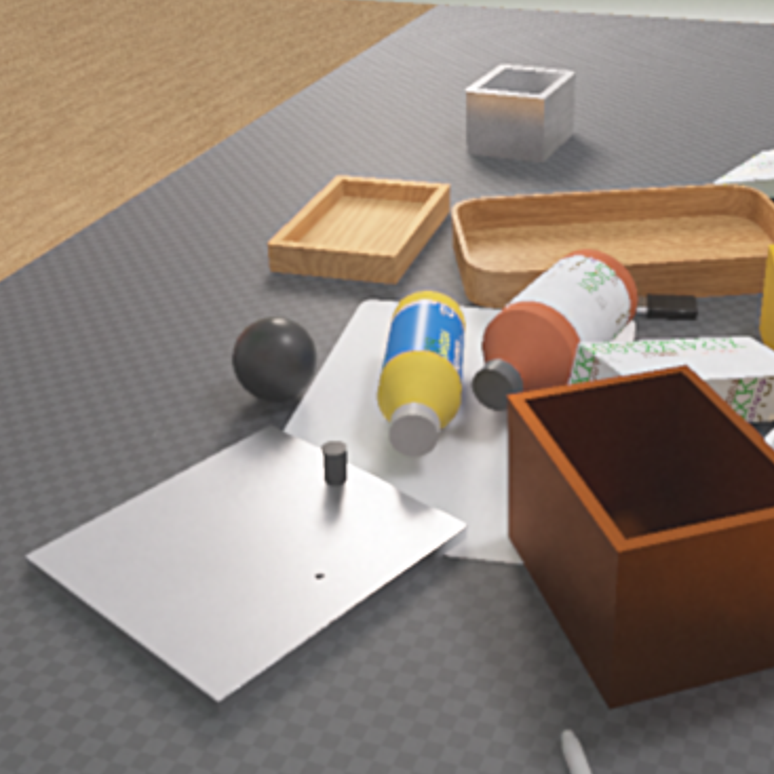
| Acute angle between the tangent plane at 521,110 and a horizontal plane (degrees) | 90 |
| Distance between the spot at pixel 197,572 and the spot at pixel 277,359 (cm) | 17.9 |
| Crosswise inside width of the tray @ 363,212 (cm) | 9.4 |
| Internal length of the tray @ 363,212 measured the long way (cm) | 15.0 |
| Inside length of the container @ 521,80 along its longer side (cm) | 8.8 |
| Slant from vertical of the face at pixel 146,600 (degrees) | 90 |
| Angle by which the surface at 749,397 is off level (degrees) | 90 |
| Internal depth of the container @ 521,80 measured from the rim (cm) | 6.0 |
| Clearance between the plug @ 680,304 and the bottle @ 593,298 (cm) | 4.1 |
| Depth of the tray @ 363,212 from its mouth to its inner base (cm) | 1.7 |
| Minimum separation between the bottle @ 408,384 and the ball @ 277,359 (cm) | 4.4 |
